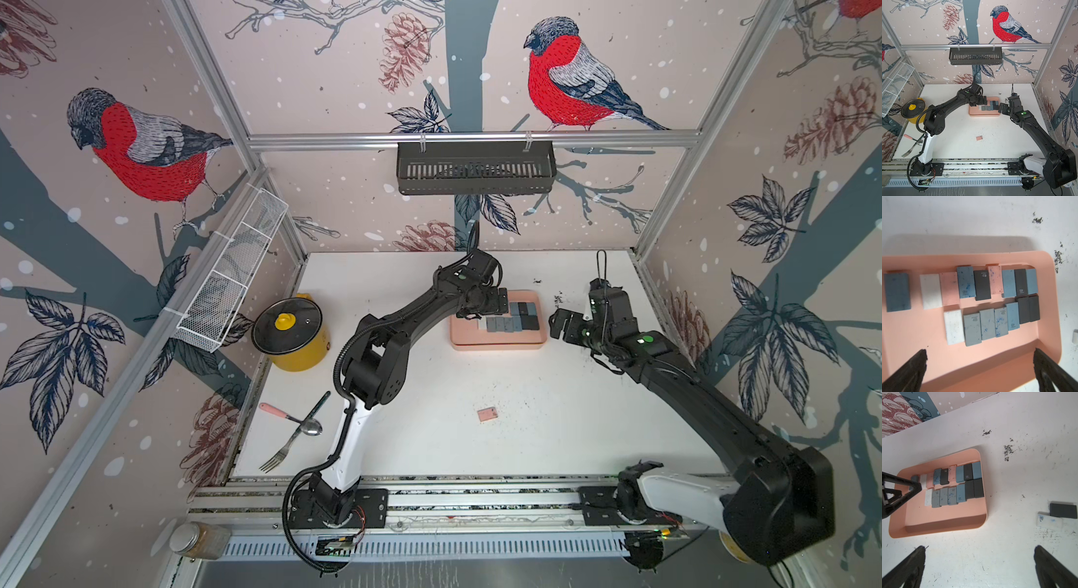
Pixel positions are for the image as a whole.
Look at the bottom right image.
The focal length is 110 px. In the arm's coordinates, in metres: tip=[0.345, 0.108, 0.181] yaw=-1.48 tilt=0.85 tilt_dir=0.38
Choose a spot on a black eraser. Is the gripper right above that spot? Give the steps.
Black eraser: at (1063, 510)
Going straight down, the gripper lands at: (1002, 539)
Offset right in the picture: about 0.124 m
Offset up in the picture: about 0.053 m
Picture right, in the arm's axes = (cos(yaw), sin(yaw)) = (cos(-1.48), sin(-1.48)) = (0.091, -0.996)
Picture up, in the arm's axes = (-sin(yaw), cos(yaw)) = (0.996, 0.091)
Move = offset right * picture right + offset up * picture up = 0.124 * (0.091, -0.996) + 0.053 * (0.996, 0.091) = (0.064, -0.119) m
Goal = tip + move = (0.345, 0.108) + (0.064, -0.119) = (0.409, -0.011) m
Distance to move = sqrt(0.064^2 + (-0.119)^2) = 0.135 m
Lined up (within 0.02 m)? 0.135 >= 0.02, so no
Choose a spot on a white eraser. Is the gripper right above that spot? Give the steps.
White eraser: at (1048, 522)
Going straight down, the gripper lands at: (1002, 539)
Offset right in the picture: about 0.094 m
Offset up in the picture: about 0.033 m
Picture right, in the arm's axes = (cos(yaw), sin(yaw)) = (cos(-1.48), sin(-1.48)) = (0.091, -0.996)
Picture up, in the arm's axes = (-sin(yaw), cos(yaw)) = (0.996, 0.091)
Move = offset right * picture right + offset up * picture up = 0.094 * (0.091, -0.996) + 0.033 * (0.996, 0.091) = (0.041, -0.091) m
Goal = tip + move = (0.345, 0.108) + (0.041, -0.091) = (0.386, 0.017) m
Distance to move = sqrt(0.041^2 + (-0.091)^2) = 0.100 m
Lined up (within 0.02 m)? 0.100 >= 0.02, so no
